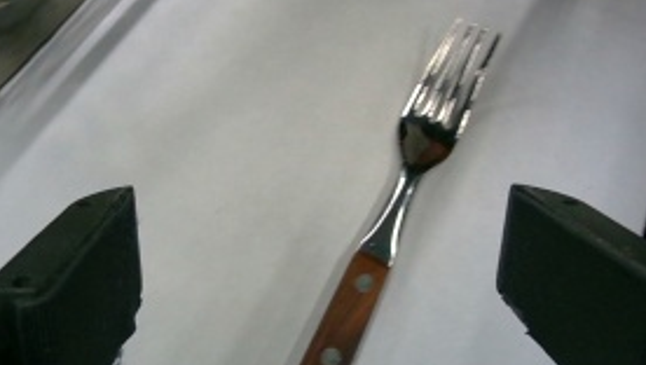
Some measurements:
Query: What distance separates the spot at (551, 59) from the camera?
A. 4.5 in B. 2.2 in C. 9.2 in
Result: C. 9.2 in
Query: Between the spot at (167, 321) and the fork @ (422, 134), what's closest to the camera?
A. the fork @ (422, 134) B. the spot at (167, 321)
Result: B. the spot at (167, 321)
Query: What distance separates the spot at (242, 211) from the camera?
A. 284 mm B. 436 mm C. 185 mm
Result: C. 185 mm
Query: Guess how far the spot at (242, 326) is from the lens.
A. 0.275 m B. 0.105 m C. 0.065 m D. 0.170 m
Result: D. 0.170 m
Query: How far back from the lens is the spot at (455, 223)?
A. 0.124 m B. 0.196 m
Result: B. 0.196 m
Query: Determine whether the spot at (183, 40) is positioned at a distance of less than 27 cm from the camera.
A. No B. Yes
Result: B. Yes
